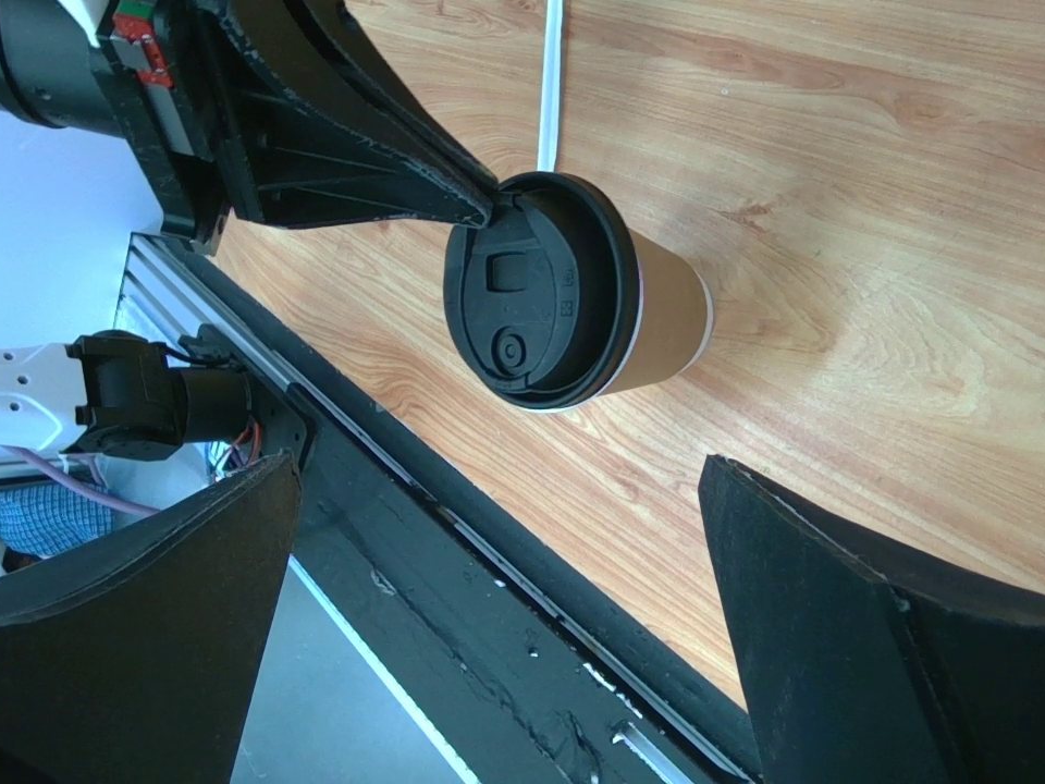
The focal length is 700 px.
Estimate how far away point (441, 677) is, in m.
0.448
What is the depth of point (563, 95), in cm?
38.8
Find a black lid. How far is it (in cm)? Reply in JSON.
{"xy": [539, 268], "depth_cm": 24.9}
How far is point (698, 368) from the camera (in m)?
0.337
